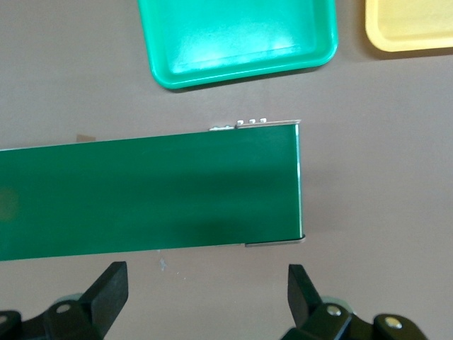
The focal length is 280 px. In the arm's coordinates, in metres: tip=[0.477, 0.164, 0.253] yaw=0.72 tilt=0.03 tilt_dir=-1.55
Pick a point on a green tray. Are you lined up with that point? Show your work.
Green tray: at (202, 42)
Spot straight below the gripper: (221, 197)
Offset right in the image: about -0.026 m
Offset up in the image: about 0.208 m
Image right, in the arm's axes = (cos(yaw), sin(yaw)) = (cos(0.72), sin(0.72)) = (0.752, 0.659)
Image up, in the arm's axes = (-sin(yaw), cos(yaw)) = (-0.659, 0.752)
Move = offset right * image right + offset up * image up = -0.026 * (0.752, 0.659) + 0.208 * (-0.659, 0.752) = (-0.157, 0.139) m
New position = tip + move = (0.477, 0.164) + (-0.157, 0.139) = (0.320, 0.303) m
Distance to move = sqrt((-0.157)^2 + 0.139^2) = 0.210 m
Lined up (within 0.02 m)? 0.210 >= 0.02, so no
